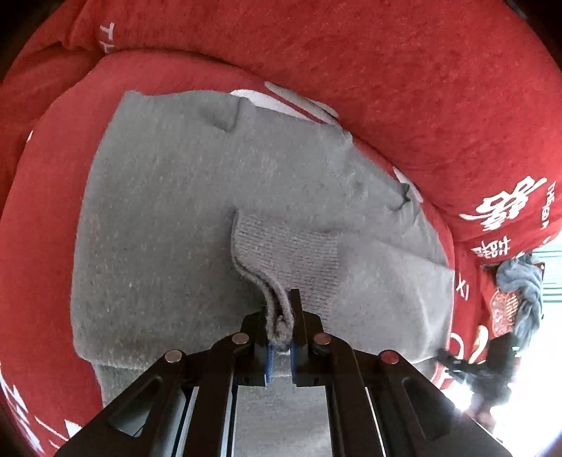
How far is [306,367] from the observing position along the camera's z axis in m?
0.070

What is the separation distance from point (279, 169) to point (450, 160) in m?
0.200

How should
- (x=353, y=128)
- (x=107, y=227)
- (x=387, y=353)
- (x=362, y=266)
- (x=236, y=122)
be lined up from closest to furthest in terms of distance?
(x=387, y=353) → (x=107, y=227) → (x=236, y=122) → (x=362, y=266) → (x=353, y=128)

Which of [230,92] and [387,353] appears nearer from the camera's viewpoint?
[387,353]

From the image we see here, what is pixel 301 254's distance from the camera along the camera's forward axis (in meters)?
0.151

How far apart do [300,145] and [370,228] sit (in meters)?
0.105

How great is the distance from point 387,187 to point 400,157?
43 mm

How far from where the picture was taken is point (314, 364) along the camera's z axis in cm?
7.1

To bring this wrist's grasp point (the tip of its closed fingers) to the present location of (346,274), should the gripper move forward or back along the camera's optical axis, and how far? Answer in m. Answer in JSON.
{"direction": "forward", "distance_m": 0.033}

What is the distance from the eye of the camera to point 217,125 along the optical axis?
0.133 metres

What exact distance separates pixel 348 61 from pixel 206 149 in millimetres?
125

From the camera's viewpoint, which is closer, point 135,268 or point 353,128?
point 135,268

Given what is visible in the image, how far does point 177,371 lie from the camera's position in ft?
0.192

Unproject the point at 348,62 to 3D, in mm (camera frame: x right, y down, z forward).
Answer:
(49, -132, 116)

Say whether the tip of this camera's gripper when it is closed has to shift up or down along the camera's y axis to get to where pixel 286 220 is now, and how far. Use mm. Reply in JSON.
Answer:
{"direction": "up", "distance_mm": 47}

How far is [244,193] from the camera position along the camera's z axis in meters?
0.140

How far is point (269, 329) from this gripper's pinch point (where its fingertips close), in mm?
42

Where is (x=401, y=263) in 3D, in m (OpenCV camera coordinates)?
(0.130, 0.027, 0.210)

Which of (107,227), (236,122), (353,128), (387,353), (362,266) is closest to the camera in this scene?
(387,353)

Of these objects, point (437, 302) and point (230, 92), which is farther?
point (437, 302)

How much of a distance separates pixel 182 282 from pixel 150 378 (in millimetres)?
61

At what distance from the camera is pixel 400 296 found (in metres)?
0.195

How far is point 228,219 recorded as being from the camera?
130 mm

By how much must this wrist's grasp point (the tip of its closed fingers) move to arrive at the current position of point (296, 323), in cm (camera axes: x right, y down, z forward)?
(0.6, 0.3, -4.0)

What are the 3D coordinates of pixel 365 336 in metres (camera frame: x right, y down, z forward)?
(0.068, 0.081, 0.156)

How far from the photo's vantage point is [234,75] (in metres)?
0.156

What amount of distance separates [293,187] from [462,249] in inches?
24.39
